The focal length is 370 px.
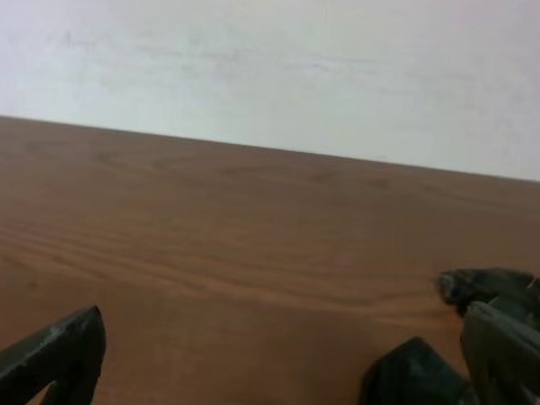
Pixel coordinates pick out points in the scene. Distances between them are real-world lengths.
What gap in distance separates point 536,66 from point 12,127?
81.6 cm

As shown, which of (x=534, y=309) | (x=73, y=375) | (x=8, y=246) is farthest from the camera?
(x=8, y=246)

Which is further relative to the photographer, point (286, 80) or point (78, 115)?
point (78, 115)

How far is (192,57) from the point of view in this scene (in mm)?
562

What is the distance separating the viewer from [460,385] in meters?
0.258

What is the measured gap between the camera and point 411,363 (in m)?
0.269

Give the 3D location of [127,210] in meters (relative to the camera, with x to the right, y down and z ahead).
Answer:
(-0.166, 0.010, 0.432)

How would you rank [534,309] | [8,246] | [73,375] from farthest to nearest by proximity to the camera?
1. [8,246]
2. [534,309]
3. [73,375]

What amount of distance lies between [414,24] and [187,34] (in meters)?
0.327

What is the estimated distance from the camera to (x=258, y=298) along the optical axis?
328 millimetres

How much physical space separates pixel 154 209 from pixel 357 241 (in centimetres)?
24.0

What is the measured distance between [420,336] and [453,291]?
0.210 ft

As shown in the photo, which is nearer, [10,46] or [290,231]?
[290,231]

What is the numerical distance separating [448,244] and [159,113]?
482 millimetres

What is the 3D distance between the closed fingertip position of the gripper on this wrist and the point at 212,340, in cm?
21.2

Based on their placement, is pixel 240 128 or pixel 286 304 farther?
pixel 240 128

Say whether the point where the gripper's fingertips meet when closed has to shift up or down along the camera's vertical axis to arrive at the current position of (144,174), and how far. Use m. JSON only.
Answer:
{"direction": "up", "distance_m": 0.073}

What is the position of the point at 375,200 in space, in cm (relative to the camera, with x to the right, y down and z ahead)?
(14.3, -0.2, 49.2)

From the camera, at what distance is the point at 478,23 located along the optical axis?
1.578 feet

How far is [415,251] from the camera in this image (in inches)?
15.83

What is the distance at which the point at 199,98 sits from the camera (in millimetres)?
592

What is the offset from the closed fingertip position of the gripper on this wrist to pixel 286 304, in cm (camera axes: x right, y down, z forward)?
(1.2, 5.6, 22.9)

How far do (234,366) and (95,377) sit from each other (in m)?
0.194

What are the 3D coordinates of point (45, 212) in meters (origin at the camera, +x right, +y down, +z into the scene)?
(-0.254, 0.011, 0.418)

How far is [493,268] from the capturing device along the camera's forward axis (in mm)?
386

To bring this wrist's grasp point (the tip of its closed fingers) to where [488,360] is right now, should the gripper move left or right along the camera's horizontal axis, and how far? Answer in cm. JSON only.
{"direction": "right", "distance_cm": 4.8}

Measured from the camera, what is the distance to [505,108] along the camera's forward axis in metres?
0.528
